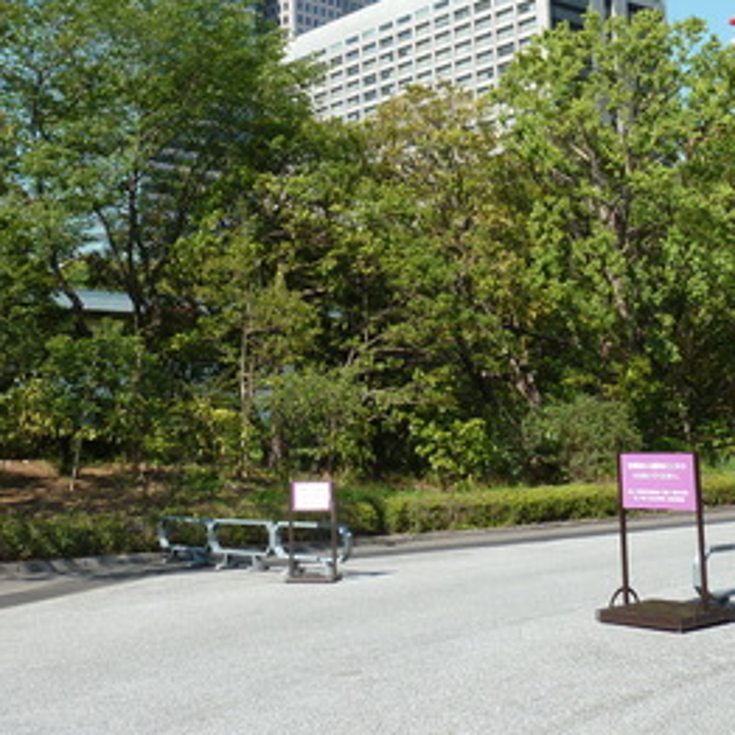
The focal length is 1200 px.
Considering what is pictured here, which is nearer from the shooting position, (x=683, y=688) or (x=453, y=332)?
(x=683, y=688)

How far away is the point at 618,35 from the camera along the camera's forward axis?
28.2 meters

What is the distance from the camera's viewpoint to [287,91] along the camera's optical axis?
28413 mm

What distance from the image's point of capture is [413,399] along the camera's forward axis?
25822 mm

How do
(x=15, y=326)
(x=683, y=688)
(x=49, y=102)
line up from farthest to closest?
(x=49, y=102) > (x=15, y=326) > (x=683, y=688)

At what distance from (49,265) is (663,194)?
1370cm

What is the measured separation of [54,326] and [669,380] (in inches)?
609

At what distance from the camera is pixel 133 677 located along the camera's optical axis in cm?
918

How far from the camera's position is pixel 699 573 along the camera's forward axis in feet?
37.6

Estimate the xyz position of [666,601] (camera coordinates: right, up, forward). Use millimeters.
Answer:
(2780, -2145, 11575)

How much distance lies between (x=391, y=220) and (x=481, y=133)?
3.51 metres

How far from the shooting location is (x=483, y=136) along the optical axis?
28434mm

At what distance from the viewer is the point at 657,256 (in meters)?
28.7

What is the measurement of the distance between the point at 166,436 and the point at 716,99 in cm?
1525

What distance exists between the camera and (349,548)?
1719 cm

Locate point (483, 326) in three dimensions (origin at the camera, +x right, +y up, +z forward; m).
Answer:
(2.58, 0.92, 26.73)

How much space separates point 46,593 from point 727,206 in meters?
19.1

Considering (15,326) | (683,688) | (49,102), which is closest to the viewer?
(683,688)

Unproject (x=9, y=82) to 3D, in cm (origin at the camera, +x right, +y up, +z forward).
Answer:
(-645, 511, 2116)

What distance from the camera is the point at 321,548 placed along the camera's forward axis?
19.0 metres

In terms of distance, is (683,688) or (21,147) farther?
(21,147)

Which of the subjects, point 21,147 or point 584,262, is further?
point 584,262

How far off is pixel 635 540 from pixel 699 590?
27.7ft
